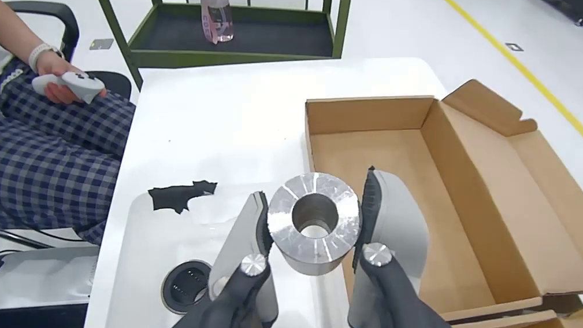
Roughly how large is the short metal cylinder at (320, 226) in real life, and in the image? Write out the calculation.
Physical span: about 3.9 cm
Opposite edges: (289, 180), (342, 258)
Apparent span = sqrt((342 - 289)^2 + (258 - 180)^2) = 94 px
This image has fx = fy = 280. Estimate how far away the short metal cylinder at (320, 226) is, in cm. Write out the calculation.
Depth = focal length * physical span / apparent span = 280 * 3.9 / 94 = 11.6 cm
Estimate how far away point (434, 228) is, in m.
0.37
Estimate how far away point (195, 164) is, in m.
0.42
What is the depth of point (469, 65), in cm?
178.5
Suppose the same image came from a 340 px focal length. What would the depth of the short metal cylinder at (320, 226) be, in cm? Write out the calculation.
Depth = focal length * physical span / apparent span = 340 * 3.9 / 94 = 14.1 cm
